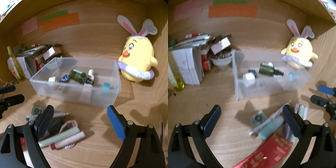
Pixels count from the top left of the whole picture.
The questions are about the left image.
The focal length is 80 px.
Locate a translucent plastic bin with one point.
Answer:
[76,82]

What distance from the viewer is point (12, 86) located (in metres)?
0.17

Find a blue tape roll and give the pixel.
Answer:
(106, 87)

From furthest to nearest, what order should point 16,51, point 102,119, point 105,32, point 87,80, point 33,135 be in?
1. point 16,51
2. point 105,32
3. point 87,80
4. point 102,119
5. point 33,135

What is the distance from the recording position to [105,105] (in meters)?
0.20

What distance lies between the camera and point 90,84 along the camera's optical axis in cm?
26.0

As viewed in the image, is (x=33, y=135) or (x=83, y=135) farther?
(x=83, y=135)

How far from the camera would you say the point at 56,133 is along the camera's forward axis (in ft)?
0.50

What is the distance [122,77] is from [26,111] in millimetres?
391

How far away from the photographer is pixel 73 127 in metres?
0.15

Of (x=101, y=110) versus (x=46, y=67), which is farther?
(x=46, y=67)

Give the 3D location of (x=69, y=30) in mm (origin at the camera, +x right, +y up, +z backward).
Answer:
(-67, 257, -320)

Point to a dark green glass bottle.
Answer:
(78, 76)

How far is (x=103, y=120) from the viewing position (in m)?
0.18

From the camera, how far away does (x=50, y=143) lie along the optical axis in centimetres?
12.7

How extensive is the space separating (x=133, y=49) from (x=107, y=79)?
153 mm

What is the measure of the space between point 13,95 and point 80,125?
0.35 m

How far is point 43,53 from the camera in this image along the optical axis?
0.35m

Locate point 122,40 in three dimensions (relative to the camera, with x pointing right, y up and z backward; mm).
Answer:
(179, 202, -296)

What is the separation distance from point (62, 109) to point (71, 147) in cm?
11.4
